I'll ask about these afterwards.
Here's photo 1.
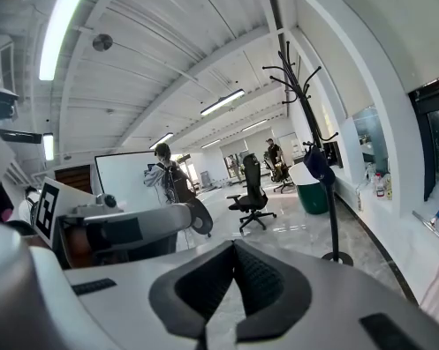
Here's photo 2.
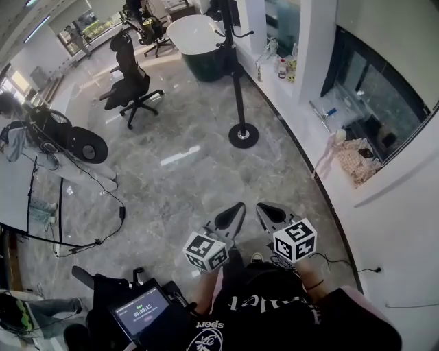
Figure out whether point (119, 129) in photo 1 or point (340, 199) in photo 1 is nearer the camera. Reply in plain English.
Point (340, 199) in photo 1 is in front.
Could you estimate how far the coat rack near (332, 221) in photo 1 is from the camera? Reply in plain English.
Maybe 0.74m.
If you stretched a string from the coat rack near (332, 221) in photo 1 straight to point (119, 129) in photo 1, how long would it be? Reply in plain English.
4.53m or so.
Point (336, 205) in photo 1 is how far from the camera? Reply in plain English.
Looks like 1.57m.
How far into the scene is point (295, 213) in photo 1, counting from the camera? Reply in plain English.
Somewhere near 1.94m.
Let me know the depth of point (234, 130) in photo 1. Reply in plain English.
Around 4.53m.
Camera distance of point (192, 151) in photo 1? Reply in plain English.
Depth: 4.95m.
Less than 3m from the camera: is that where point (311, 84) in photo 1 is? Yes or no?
Yes
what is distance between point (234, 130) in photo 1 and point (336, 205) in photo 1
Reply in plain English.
Best guess: 3.81m.
